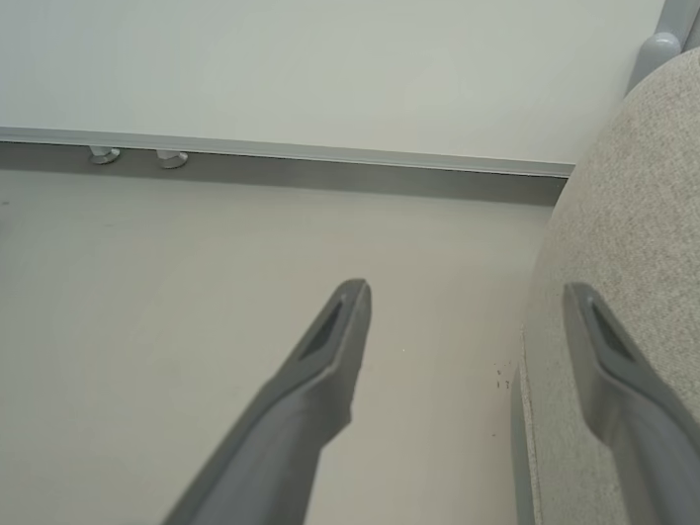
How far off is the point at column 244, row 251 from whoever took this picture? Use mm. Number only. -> 592
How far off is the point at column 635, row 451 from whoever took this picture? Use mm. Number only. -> 65
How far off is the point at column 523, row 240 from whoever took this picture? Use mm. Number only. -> 561
